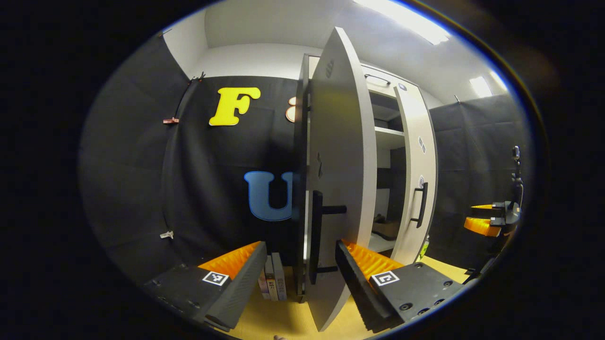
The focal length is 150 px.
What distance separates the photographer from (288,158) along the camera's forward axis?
0.916 m

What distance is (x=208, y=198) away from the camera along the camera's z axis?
2.479 feet

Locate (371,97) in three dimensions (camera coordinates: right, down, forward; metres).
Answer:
(0.279, -0.339, 0.495)

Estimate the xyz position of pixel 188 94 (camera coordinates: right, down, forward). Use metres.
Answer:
(-0.811, -0.626, 0.705)

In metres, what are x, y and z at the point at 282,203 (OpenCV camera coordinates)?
(-0.121, 0.222, 0.902)

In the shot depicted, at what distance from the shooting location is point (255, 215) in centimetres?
85.5

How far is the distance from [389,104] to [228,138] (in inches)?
34.79

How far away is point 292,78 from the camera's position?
3.153 feet

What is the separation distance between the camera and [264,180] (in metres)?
0.877

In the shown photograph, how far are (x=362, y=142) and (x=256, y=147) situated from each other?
0.815m

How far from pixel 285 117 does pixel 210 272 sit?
977 mm

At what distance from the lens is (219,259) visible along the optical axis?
9.0 cm

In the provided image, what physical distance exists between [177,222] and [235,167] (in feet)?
1.867

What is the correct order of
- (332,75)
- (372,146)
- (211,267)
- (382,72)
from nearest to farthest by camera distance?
1. (211,267)
2. (372,146)
3. (332,75)
4. (382,72)

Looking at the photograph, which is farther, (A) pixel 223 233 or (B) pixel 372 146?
(A) pixel 223 233

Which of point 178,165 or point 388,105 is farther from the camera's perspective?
point 178,165

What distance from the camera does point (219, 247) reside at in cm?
75.2

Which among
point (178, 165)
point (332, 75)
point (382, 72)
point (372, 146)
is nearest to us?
point (372, 146)

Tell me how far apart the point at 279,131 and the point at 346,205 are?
836 millimetres

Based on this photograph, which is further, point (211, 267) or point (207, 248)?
point (207, 248)

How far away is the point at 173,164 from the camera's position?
671 mm

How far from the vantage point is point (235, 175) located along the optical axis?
2.704 ft

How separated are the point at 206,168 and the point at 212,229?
1.383 feet
